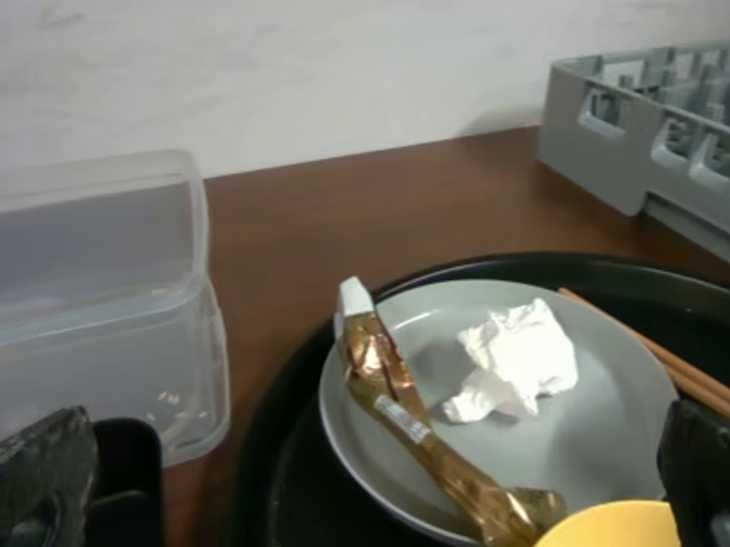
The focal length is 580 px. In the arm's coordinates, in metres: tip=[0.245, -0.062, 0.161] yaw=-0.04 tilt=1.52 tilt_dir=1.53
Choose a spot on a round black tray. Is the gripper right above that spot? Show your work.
Round black tray: at (303, 508)
Where the gripper would land: below the picture
Offset right in the picture ≈ -0.040 m
Offset up in the picture ≈ 0.110 m
Picture right, in the arm's axes = (cos(yaw), sin(yaw)) = (cos(-0.04), sin(-0.04)) = (0.999, -0.040)
Picture up, in the arm's axes = (-sin(yaw), cos(yaw)) = (0.040, 0.999)
Move = offset right · picture right + offset up · picture up = -0.040 · (0.999, -0.040) + 0.110 · (0.040, 0.999) = (-0.036, 0.111) m
Goal = tip + move = (0.245, -0.062) + (-0.036, 0.111) = (0.209, 0.049) m
Distance to move = √((-0.036)² + 0.111²) = 0.117 m
Lined up (within 0.02 m)? 0.117 ≥ 0.02, so no
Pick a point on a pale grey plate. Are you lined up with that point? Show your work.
Pale grey plate: at (578, 451)
Where the gripper would land: below the picture
Offset right in the picture ≈ 0.098 m
Offset up in the picture ≈ 0.140 m
Picture right, in the arm's axes = (cos(yaw), sin(yaw)) = (cos(-0.04), sin(-0.04)) = (0.999, -0.040)
Picture up, in the arm's axes = (-sin(yaw), cos(yaw)) = (0.040, 0.999)
Move = offset right · picture right + offset up · picture up = 0.098 · (0.999, -0.040) + 0.140 · (0.040, 0.999) = (0.104, 0.136) m
Goal = tip + move = (0.245, -0.062) + (0.104, 0.136) = (0.349, 0.074) m
Distance to move = √(0.104² + 0.136²) = 0.171 m
Lined up (within 0.02 m)? 0.171 ≥ 0.02, so no
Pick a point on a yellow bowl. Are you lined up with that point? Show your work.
Yellow bowl: at (621, 524)
Where the gripper would land: below the picture
Offset right in the picture ≈ 0.087 m
Offset up in the picture ≈ 0.069 m
Picture right, in the arm's axes = (cos(yaw), sin(yaw)) = (cos(-0.04), sin(-0.04)) = (0.999, -0.040)
Picture up, in the arm's axes = (-sin(yaw), cos(yaw)) = (0.040, 0.999)
Move = offset right · picture right + offset up · picture up = 0.087 · (0.999, -0.040) + 0.069 · (0.040, 0.999) = (0.090, 0.065) m
Goal = tip + move = (0.245, -0.062) + (0.090, 0.065) = (0.335, 0.003) m
Distance to move = √(0.090² + 0.065²) = 0.111 m
Lined up (within 0.02 m)? 0.111 ≥ 0.02, so no
